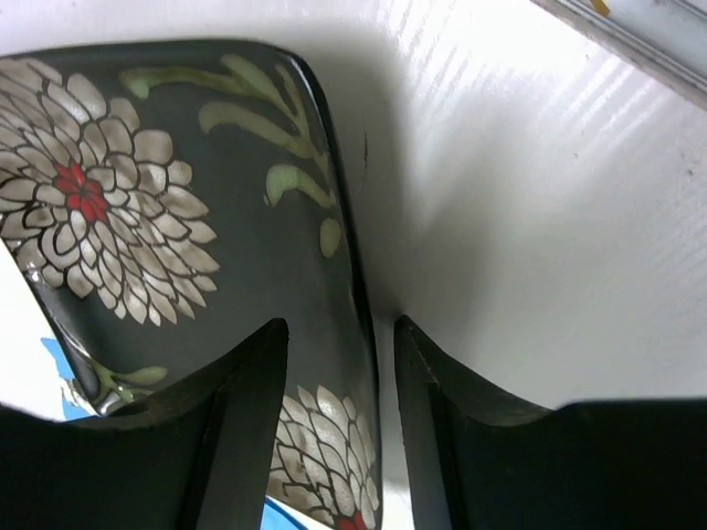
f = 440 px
Question: Who's farther from the camera here, the point at (652, 254) or the point at (380, 191)?
Answer: The point at (380, 191), by depth.

Question: Now determine: the point at (429, 330) or the point at (257, 387), which is farther from the camera?
Answer: The point at (429, 330).

Question: Is the point at (70, 462) or the point at (245, 479) the nearer one?
Answer: The nearer one is the point at (70, 462).

Question: Where along the depth axis is the point at (542, 300), counting from the camera in metres?
Answer: It's 0.125 metres away.

